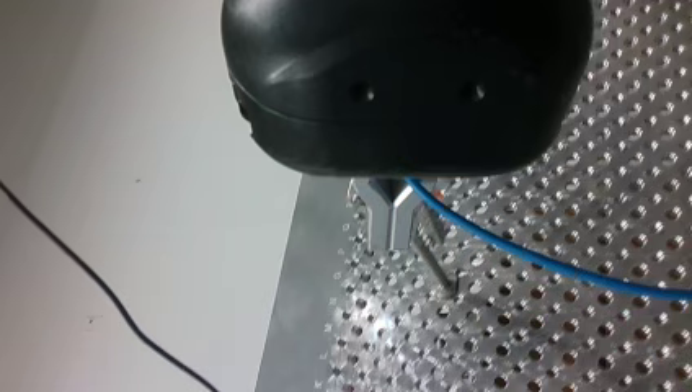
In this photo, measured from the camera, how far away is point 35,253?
1334mm

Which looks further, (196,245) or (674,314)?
(196,245)

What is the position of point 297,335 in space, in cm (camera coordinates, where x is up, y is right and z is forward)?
(-9.2, -4.0, 36.8)

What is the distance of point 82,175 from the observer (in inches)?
58.62

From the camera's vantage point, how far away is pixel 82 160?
4.960 ft

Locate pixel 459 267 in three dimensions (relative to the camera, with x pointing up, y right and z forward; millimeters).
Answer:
(-39, 76, 349)

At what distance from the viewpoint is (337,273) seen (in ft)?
1.236

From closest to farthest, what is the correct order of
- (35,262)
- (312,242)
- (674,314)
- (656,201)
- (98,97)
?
(674,314) < (656,201) < (312,242) < (35,262) < (98,97)

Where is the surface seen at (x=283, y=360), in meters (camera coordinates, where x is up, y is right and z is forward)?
(-0.109, -0.050, 0.366)

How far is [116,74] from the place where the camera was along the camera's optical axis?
63.67 inches

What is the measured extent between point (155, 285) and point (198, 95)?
0.578 m

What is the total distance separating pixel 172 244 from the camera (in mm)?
1295

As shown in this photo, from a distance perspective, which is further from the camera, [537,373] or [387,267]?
[387,267]

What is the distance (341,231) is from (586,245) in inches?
6.84

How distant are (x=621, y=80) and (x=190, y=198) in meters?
1.165

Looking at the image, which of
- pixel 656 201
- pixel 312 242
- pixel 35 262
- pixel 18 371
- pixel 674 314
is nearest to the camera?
pixel 674 314

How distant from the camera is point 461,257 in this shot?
0.352 meters

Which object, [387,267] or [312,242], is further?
[312,242]

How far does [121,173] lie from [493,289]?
1.358m

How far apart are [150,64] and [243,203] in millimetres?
653

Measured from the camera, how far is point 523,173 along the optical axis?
360mm

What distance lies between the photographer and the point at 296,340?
36.8 cm

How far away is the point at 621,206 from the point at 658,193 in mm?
25
